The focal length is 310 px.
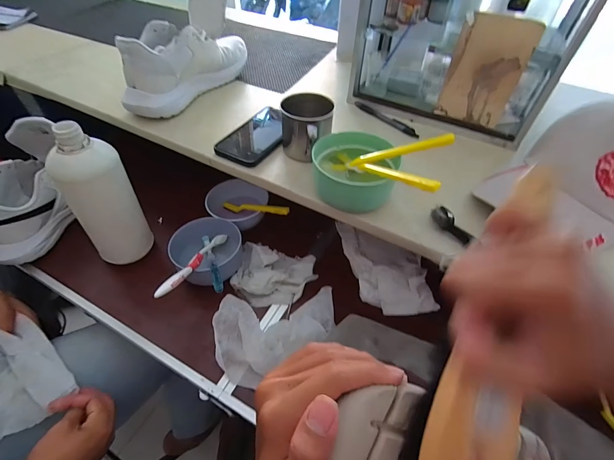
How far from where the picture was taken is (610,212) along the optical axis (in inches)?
14.25

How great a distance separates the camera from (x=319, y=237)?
1.885 feet

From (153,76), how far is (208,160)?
0.532 feet

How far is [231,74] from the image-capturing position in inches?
24.63

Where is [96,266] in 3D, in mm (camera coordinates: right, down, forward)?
(-356, 61, 531)

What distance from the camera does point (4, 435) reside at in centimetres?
39.1

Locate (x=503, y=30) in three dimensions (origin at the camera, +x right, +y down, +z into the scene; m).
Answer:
(0.259, -0.264, 0.415)

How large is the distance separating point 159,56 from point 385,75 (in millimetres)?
382

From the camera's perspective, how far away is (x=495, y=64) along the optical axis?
1.467 feet

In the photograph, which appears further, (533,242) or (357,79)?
(357,79)

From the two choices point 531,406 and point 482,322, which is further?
point 531,406

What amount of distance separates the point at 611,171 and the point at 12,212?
2.644ft

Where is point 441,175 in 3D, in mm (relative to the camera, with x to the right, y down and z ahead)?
(228, -92, 532)

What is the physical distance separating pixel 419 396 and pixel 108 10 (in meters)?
1.25

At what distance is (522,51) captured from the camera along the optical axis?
16.47 inches

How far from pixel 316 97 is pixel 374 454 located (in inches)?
16.72

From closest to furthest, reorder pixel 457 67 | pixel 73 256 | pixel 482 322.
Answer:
pixel 482 322 → pixel 457 67 → pixel 73 256

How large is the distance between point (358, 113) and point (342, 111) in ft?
0.10

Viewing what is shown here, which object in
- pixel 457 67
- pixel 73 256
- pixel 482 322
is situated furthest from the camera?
pixel 73 256

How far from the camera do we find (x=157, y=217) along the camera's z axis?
0.60 meters

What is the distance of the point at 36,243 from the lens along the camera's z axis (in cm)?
51.1

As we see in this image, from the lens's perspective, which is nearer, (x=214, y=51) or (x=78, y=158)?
(x=78, y=158)

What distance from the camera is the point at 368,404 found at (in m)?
0.19
